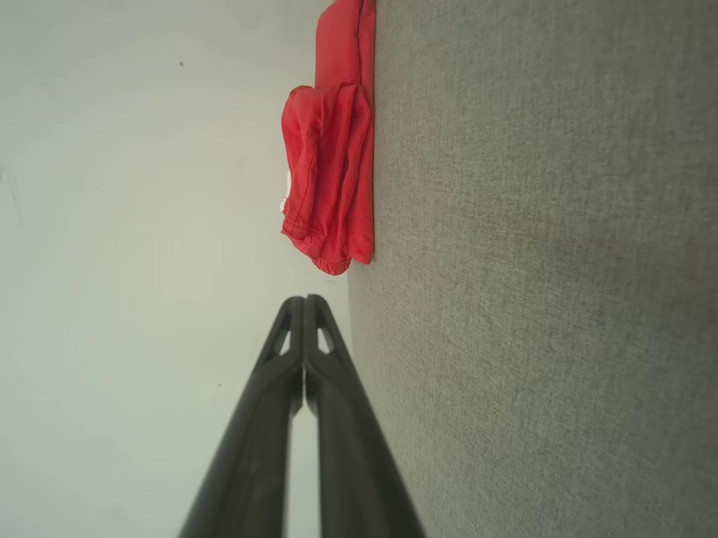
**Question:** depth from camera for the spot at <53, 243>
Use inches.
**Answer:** 20 in

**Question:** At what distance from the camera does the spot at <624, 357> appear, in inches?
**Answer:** 5 in

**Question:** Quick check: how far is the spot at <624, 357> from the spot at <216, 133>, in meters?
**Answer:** 0.53 m

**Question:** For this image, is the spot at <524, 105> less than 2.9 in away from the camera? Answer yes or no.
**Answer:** No

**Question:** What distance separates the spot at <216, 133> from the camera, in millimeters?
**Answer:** 509 mm

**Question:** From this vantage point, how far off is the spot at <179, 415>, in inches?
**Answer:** 26 in

